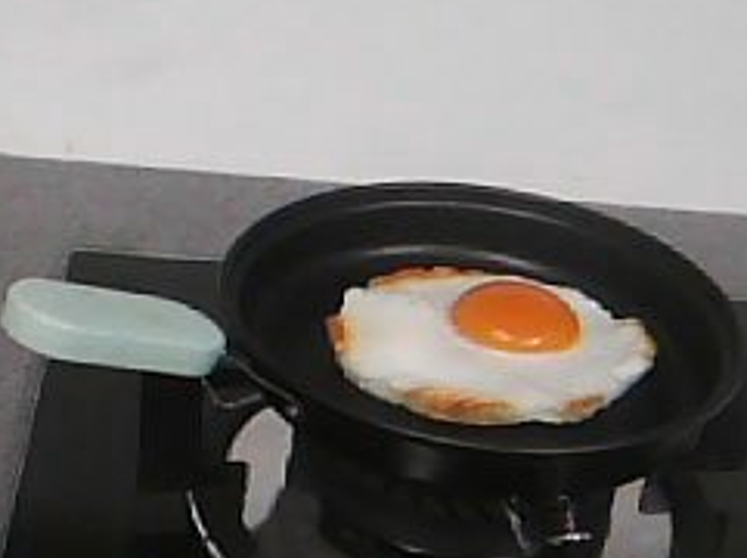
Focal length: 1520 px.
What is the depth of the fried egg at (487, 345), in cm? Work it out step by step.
Actual span ~ 10.3 cm
Edge pixels: (333, 345), (652, 345)
Span in pixels = 652 - 333 = 319 px
Depth = focal length * actual span / span in pixels = 1520 * 10.3 / 319 = 49.1 cm
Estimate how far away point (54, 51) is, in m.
0.723
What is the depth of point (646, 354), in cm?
48.9
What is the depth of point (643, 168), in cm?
75.3
